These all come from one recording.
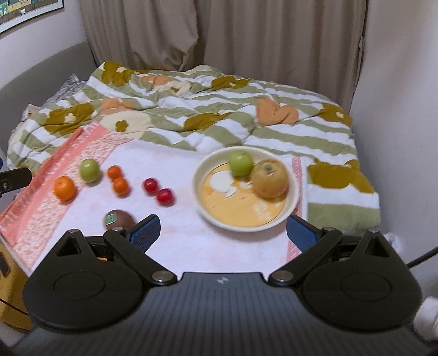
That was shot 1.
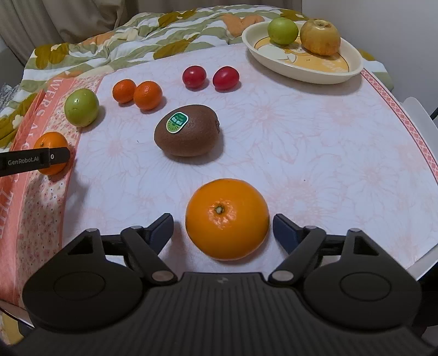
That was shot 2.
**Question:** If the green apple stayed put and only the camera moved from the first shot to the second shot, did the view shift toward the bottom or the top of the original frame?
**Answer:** the bottom

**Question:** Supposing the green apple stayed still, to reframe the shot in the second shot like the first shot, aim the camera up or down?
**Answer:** up

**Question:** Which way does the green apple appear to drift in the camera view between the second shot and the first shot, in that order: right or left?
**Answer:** right

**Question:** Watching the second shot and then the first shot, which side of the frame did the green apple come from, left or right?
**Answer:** left

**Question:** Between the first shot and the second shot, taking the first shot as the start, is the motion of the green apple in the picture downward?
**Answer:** no

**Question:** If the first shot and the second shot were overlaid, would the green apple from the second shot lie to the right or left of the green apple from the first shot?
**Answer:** left

